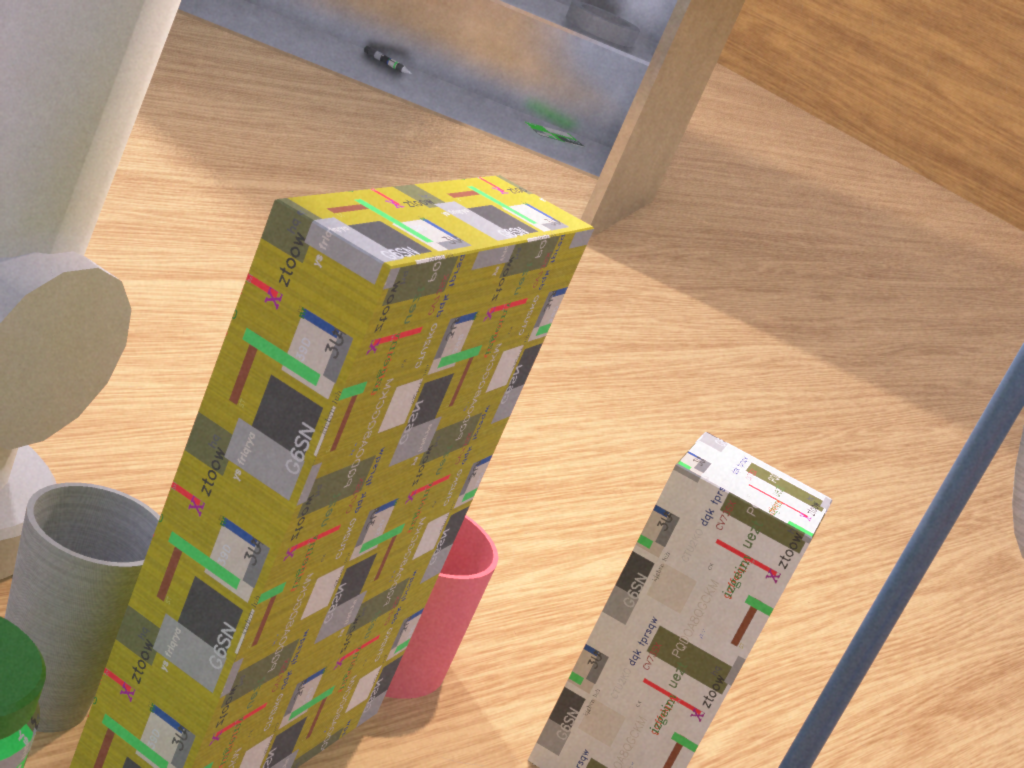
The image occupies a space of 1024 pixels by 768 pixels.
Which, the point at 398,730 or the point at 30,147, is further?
the point at 398,730

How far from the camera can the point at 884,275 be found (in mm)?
2359

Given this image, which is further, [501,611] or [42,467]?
[501,611]

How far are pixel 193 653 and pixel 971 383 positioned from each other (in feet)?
5.03

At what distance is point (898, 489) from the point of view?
58.96 inches

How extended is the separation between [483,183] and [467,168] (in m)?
1.24

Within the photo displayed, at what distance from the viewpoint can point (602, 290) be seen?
66.88 inches

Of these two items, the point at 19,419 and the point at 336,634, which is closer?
the point at 336,634

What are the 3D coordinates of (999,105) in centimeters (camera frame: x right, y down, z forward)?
(107.5, -61.4, 336.0)

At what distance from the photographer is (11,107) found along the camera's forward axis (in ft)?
2.33

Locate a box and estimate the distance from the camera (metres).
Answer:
(682,613), 0.794 metres

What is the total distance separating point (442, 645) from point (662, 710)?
127mm

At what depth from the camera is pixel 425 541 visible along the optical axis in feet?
2.46

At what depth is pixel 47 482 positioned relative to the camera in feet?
2.75

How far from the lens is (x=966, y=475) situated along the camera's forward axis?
0.75m

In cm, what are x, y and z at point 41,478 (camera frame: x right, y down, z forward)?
(-26.0, 5.2, 84.1)

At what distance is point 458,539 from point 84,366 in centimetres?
24.1

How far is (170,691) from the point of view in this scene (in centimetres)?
64.3
